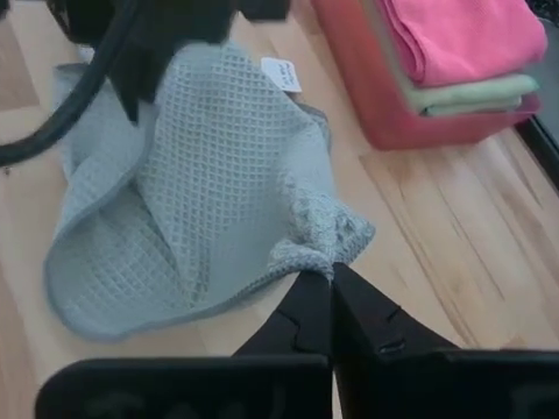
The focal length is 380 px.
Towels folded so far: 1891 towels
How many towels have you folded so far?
1891 towels
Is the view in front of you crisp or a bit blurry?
A bit blurry
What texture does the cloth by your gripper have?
It has a waffle-like grid texture.
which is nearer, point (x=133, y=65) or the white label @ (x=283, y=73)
point (x=133, y=65)
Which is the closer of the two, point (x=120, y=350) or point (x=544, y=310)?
point (x=120, y=350)
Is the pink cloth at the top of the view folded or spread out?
Folded
